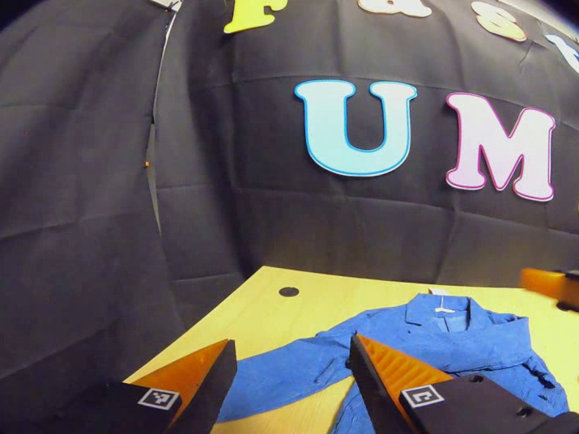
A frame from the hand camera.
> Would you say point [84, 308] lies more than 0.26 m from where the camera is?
Yep
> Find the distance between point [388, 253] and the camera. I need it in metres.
It's roughly 0.699 m from the lens.
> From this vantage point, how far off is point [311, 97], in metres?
Somewhere near 0.623 m.
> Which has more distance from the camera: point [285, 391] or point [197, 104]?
It would be point [197, 104].
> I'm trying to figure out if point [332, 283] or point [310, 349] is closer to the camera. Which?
That's point [310, 349].
